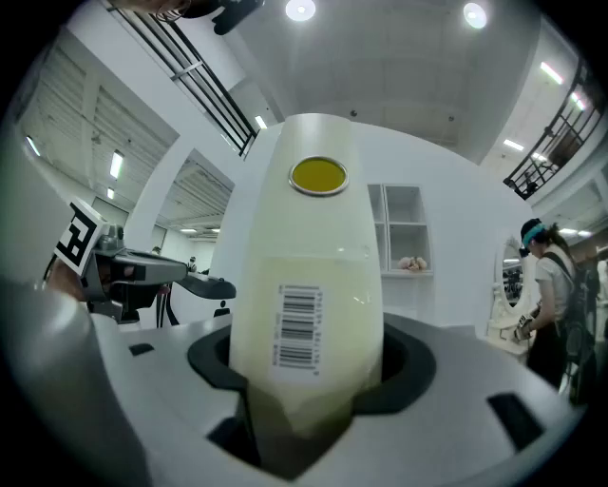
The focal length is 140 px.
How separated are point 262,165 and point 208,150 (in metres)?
0.752

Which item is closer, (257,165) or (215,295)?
(215,295)

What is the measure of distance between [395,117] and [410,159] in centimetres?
313.0

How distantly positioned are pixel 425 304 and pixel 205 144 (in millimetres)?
2664

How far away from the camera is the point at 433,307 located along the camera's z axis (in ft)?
1.987

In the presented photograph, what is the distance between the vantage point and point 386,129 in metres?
1.363

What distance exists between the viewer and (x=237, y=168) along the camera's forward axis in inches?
78.16

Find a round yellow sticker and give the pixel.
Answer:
(318,175)

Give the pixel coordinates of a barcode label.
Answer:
(297,325)

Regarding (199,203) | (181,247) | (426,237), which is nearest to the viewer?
(426,237)

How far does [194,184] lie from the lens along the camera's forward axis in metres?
2.156

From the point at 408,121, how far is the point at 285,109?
3.305 metres

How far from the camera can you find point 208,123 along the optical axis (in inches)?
51.66

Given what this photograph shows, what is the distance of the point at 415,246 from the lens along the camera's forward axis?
889 millimetres

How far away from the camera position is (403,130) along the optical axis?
2.958 metres

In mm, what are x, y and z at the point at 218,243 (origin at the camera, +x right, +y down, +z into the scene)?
(-1090, 50, 1633)

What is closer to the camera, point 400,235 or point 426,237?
point 426,237

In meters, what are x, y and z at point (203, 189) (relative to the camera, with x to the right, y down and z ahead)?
(-1.972, -0.967, 2.338)

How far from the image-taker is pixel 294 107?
3214mm
